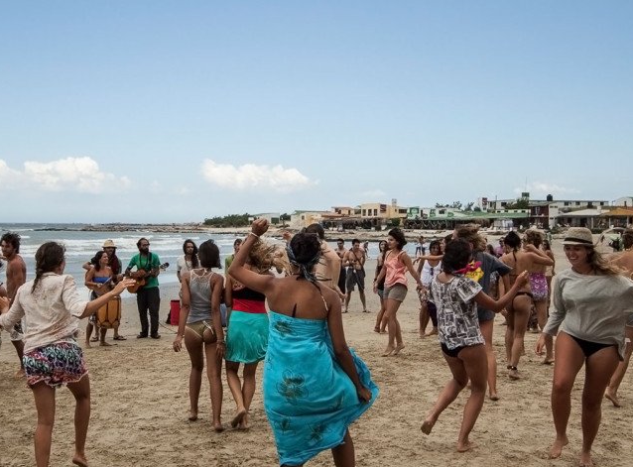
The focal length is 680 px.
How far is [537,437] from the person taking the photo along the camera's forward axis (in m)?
6.36

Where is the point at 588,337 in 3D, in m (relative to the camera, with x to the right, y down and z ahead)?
(2.08, 0.79, 5.33)

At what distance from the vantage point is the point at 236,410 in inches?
282

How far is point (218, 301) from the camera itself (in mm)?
6229

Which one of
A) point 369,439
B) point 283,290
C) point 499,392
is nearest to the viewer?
point 283,290

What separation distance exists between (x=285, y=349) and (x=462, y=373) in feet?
8.30

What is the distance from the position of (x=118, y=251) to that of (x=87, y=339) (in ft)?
151

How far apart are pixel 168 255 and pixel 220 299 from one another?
46851mm

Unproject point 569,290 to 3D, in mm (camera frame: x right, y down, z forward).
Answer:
(1993, 444, 5479)

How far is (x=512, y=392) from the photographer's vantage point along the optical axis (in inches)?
319

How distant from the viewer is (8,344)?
502 inches

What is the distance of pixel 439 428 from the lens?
6.67 metres

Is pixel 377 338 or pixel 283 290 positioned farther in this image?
pixel 377 338

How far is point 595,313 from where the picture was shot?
5.31 metres

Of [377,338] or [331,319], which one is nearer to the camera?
[331,319]

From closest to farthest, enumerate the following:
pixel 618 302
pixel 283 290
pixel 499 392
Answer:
1. pixel 283 290
2. pixel 618 302
3. pixel 499 392

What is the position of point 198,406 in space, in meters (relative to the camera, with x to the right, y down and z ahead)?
(-1.30, 1.90, 7.56)

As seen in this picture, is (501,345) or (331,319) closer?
(331,319)

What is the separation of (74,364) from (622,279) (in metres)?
4.16

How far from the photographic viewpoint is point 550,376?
9.09 meters

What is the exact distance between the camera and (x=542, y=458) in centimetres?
580

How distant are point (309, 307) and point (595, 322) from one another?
8.44 feet

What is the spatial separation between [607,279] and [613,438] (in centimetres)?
185
